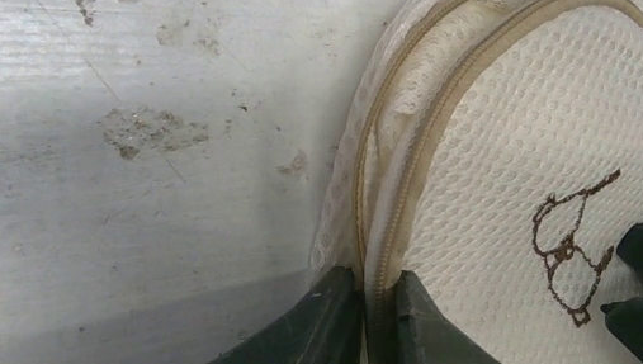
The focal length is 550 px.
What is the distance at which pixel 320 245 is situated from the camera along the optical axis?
0.487 feet

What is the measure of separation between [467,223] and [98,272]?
94mm

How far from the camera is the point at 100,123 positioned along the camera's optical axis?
124mm

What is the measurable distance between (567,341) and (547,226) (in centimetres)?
4.8

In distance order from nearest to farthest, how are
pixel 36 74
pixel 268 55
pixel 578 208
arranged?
pixel 36 74
pixel 268 55
pixel 578 208

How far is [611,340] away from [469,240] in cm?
9.0

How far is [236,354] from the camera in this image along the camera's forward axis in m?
0.088

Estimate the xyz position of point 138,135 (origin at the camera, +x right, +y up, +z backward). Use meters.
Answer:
(-0.040, 0.010, -0.128)

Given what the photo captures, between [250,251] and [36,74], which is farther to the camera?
[250,251]

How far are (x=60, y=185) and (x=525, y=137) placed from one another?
0.119m

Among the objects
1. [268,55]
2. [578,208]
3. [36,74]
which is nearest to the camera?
[36,74]

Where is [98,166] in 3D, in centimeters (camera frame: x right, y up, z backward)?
(-4.7, 0.3, -12.5)

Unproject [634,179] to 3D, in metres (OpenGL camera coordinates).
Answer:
(0.112, 0.001, -0.183)

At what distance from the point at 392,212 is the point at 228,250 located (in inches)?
1.64

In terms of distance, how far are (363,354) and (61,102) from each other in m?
0.091

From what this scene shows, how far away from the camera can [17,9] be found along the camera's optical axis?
0.116m

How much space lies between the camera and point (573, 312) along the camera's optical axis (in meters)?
0.182

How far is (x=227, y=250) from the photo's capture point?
13.9 cm

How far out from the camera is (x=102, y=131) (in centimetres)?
12.4

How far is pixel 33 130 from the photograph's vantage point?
0.391 feet

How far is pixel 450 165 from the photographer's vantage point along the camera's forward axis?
145mm

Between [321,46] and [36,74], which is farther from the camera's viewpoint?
[321,46]

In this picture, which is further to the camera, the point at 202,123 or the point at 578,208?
the point at 578,208
